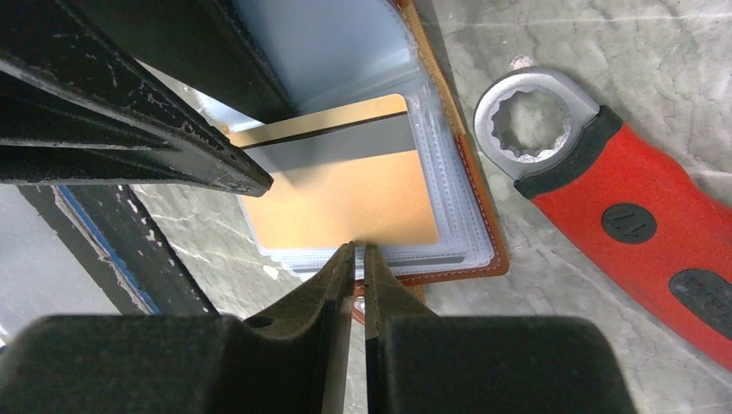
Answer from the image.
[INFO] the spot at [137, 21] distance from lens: 11.2 centimetres
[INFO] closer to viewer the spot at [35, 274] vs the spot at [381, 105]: the spot at [381, 105]
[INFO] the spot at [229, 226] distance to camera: 20.4 centimetres
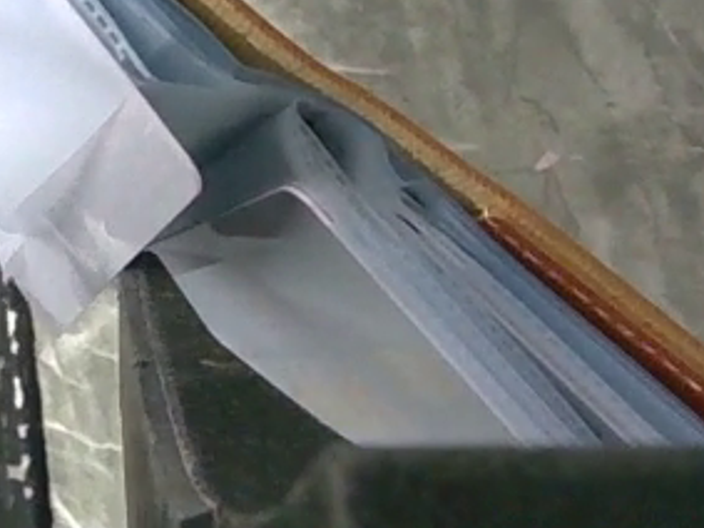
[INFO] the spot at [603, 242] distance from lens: 21.3 centimetres
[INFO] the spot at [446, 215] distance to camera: 12.4 centimetres
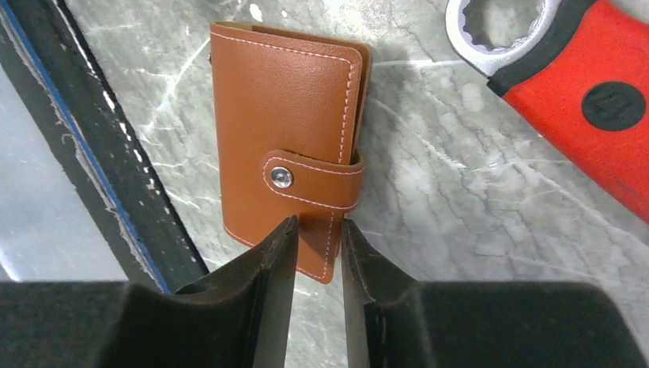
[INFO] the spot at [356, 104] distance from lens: 12.1 centimetres
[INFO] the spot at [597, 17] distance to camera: 8.5 centimetres
